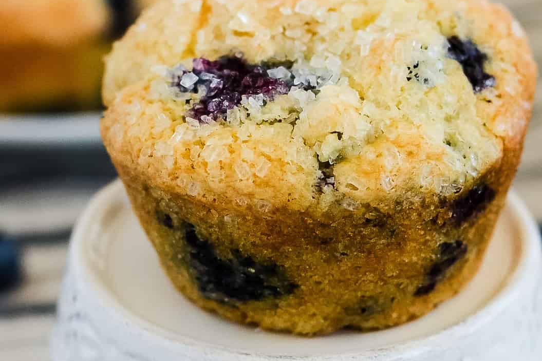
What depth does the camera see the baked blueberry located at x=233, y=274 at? 20.3cm
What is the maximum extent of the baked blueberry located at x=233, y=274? 1.8cm
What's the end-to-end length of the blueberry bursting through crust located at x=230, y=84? 2.3cm
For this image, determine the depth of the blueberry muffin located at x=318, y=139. 19.4cm
